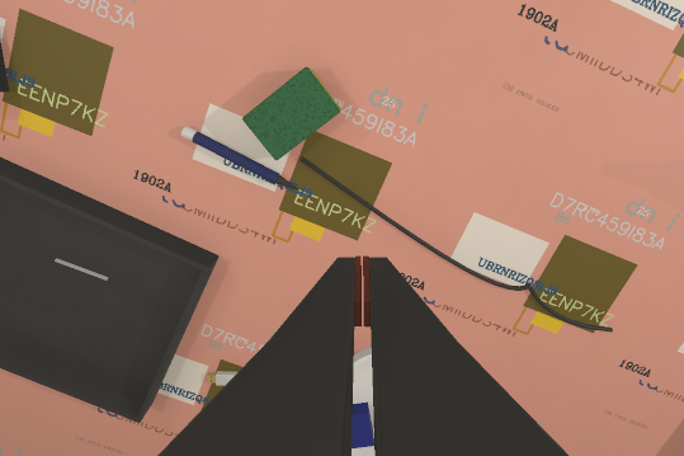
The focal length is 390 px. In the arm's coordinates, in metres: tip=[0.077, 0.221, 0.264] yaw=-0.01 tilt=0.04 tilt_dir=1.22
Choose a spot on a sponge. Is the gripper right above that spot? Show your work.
Sponge: pixel (292, 113)
Spot straight below the gripper: (358, 141)
Offset right in the image ≈ -0.067 m
Offset up in the image ≈ 0.034 m
Image right, in the arm's axes = (cos(yaw), sin(yaw)) = (cos(-0.01), sin(-0.01)) = (1.000, -0.010)
Image up, in the arm's axes = (-sin(yaw), cos(yaw)) = (0.010, 1.000)
Move = offset right * image right + offset up * image up = -0.067 * (1.000, -0.010) + 0.034 * (0.010, 1.000) = (-0.067, 0.035) m
Target = tip + move = (0.077, 0.221) + (-0.067, 0.035) = (0.010, 0.256) m
Distance to move = sqrt((-0.067)^2 + 0.035^2) = 0.076 m
Lined up (within 0.02 m)? 0.076 >= 0.02, so no
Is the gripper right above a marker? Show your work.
Marker: pixel (235, 156)
Spot straight below the gripper: (358, 141)
Offset right in the image ≈ -0.137 m
Offset up in the image ≈ -0.013 m
Image right, in the arm's axes = (cos(yaw), sin(yaw)) = (cos(-0.01), sin(-0.01)) = (1.000, -0.010)
Image up, in the arm's axes = (-sin(yaw), cos(yaw)) = (0.010, 1.000)
Move = offset right * image right + offset up * image up = -0.137 * (1.000, -0.010) + (-0.013) * (0.010, 1.000) = (-0.137, -0.012) m
Target = tip + move = (0.077, 0.221) + (-0.137, -0.012) = (-0.060, 0.209) m
Distance to move = sqrt((-0.137)^2 + (-0.012)^2) = 0.138 m
Lined up (within 0.02 m)? 0.138 >= 0.02, so no
